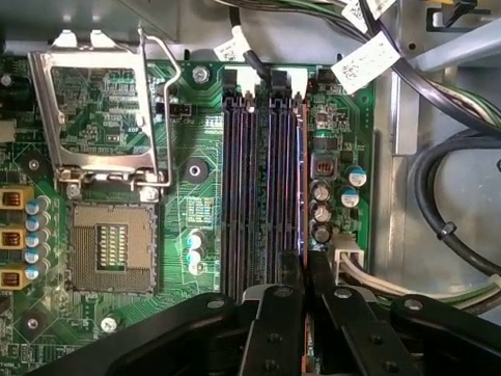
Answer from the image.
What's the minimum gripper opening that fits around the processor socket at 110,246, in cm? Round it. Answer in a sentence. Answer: The width across the processor socket at 110,246 works out to 4 centimetres.
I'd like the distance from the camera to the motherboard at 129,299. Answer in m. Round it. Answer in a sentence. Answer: The range from the camera to the motherboard at 129,299 is 0.19 metres.
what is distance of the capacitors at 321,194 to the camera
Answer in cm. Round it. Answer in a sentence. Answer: Seen from the camera, the capacitors at 321,194 lies at a depth of 18 centimetres.
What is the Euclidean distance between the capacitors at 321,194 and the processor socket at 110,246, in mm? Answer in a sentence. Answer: The processor socket at 110,246 lies at a distance from the capacitors at 321,194 of about 100 millimetres.
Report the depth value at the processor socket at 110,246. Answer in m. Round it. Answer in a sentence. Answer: From the viewpoint of this photo, the processor socket at 110,246 is 0.19 metres away.
